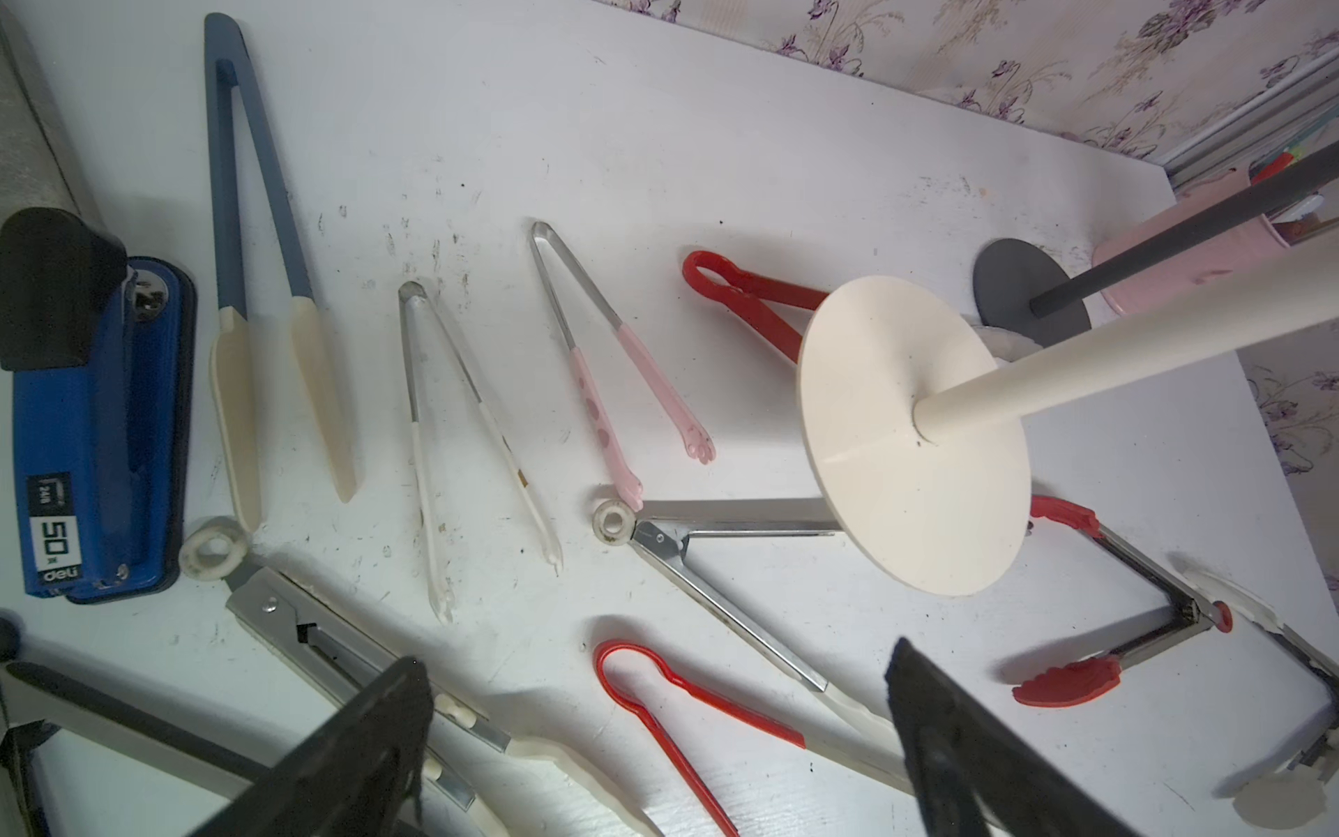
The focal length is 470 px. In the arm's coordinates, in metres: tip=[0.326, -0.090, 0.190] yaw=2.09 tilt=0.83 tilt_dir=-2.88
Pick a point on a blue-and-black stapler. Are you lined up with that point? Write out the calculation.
Blue-and-black stapler: pixel (114, 448)
Going straight down, the gripper lands at: (574, 618)
Error right in the picture ≈ -0.196 m
Error up in the picture ≈ 0.067 m
Picture right, in the arm's axes = (cos(yaw), sin(yaw)) = (cos(2.09), sin(2.09)) = (-0.496, 0.868)
Picture up, in the arm's axes = (-sin(yaw), cos(yaw)) = (-0.868, -0.496)
Move = error right × picture right + error up × picture up = -0.196 × (-0.496, 0.868) + 0.067 × (-0.868, -0.496) = (0.039, -0.203) m
Goal = tip + move = (0.326, -0.090) + (0.039, -0.203) = (0.365, -0.293) m
Length of the move = √(0.039² + (-0.203)²) = 0.207 m
Lined up (within 0.02 m)? 0.207 ≥ 0.02, so no
